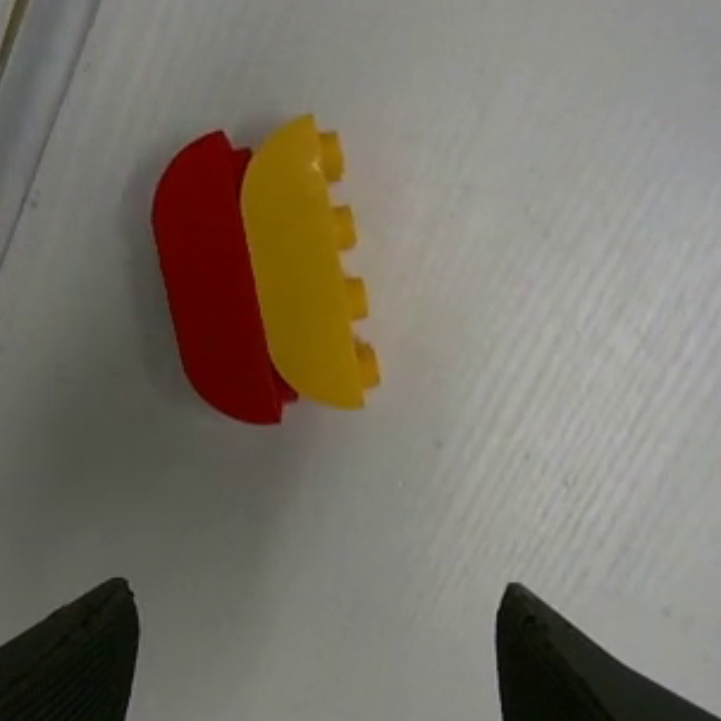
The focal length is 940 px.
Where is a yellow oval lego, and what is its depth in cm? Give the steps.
Position in the image: (299, 235)
Edge pixels: (284, 127), (328, 403)
Span in pixels = √((328 - 284)² + (403 - 127)²) = 279 px
True span ≈ 5.9 cm
Distance from the camera = focal length · true span / span in pixels = 940 · 5.9 / 279 = 19.9 cm
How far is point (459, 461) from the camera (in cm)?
24.4
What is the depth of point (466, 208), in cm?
22.9
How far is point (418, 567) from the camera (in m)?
0.250
